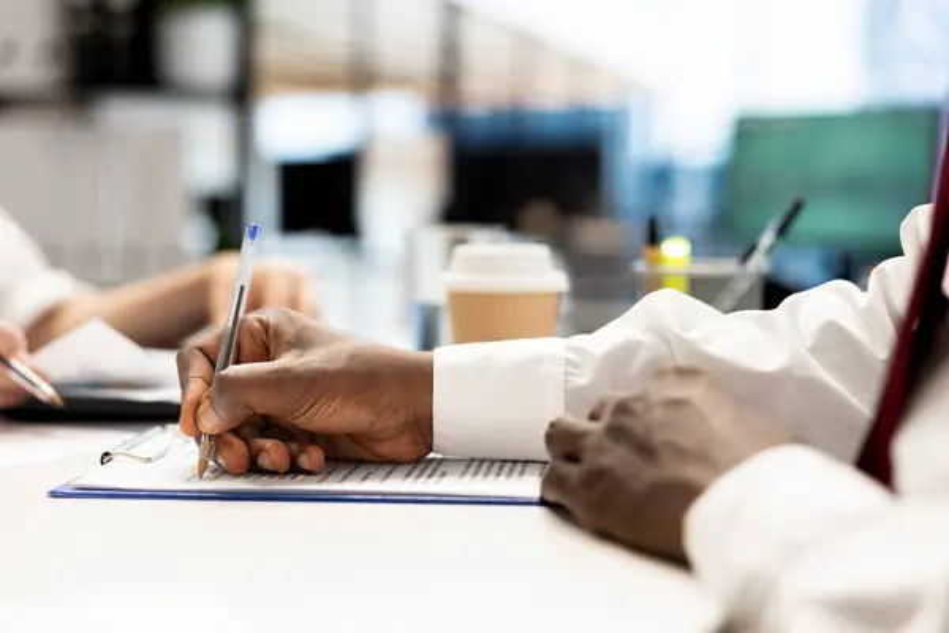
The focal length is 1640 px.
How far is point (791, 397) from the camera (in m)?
0.902
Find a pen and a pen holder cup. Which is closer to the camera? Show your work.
Pen: pixel (230, 329), depth ~ 95.5 cm
Pen holder cup: pixel (699, 280), depth ~ 131.1 cm
Comparison: 95.5 < 131.1
Closer: pen
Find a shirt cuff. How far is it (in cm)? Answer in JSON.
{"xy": [772, 519], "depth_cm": 71.0}
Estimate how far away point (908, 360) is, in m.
0.759
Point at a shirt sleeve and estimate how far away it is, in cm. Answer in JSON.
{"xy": [676, 326], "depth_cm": 92.6}
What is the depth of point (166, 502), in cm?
86.8
